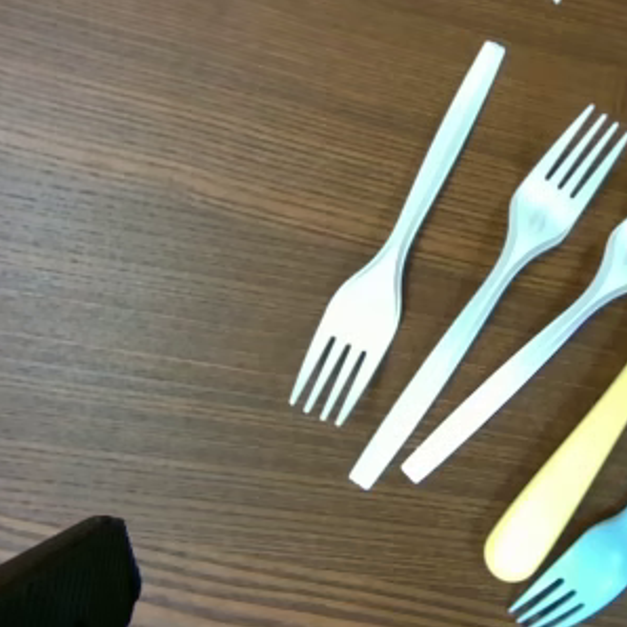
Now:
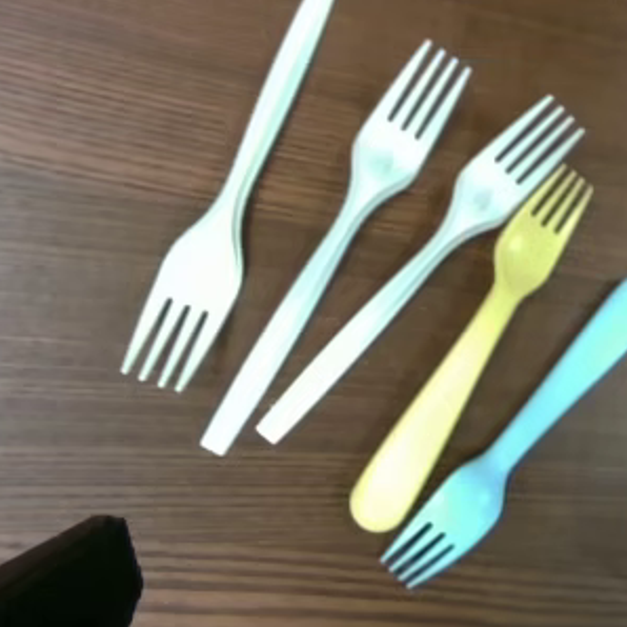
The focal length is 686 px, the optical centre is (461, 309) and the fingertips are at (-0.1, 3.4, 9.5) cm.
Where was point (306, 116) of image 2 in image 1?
[468, 172]
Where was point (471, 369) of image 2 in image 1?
[611, 427]
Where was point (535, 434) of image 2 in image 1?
out of view
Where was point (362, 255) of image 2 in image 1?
[512, 307]
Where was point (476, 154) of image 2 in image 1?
out of view
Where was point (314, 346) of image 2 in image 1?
[461, 392]
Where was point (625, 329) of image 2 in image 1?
out of view
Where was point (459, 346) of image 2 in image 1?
[601, 403]
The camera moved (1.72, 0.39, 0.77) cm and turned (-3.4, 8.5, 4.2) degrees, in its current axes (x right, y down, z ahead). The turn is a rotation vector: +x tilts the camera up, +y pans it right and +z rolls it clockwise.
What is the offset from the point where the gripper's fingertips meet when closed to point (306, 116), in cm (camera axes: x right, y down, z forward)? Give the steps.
Same point in image 1: (468, 172)
Lens distortion: small
Corrected for the turn = (468, 172) rotated by (3.4, -8.5, -4.2) degrees = (353, 131)
Disparity in x = 353 - 306 = 47 px
Pixels from centre = 353 - 461 = -108 px
Depth = (focal length * move right - pixels from centre * move ahead) / disparity = (686 * 1.72 - (-108) * 0.77) / 47 = (1179.92 - (-83.16)) / 47 = 1263.08 / 47 = 26.9 cm
Right of the camera = (x - centre x) * depth / focal length = (306 - 461) * 26.9 / 686 = -6.1 cm
Down from the camera = (y - centre y) * depth / focal length = (116 - 309) * 26.9 / 686 = -7.6 cm
From the fingertips = (right, down, depth) - fingertips = (-6.1, -7.6, 26.9) - (-0.1, 3.4, 9.5) = (-6.0, -11.0, 17.4) cm
Between the fingers? no
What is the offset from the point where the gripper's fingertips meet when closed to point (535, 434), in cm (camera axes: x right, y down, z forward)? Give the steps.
Same point in image 1: out of view, so can't triangulate
Depth by eye: about 27.2 cm
Right of the camera = (x - centre x) * depth / focal length = (535 - 461) * 27.2 / 686 = 2.9 cm
Down from the camera = (y - centre y) * depth / focal length = (434 - 309) * 27.2 / 686 = 5.0 cm
From the fingertips = (right, down, depth) - fingertips = (2.9, 5.0, 27.2) - (-0.1, 3.4, 9.5) = (3.0, 1.6, 17.7) cm
Between the fingers? no
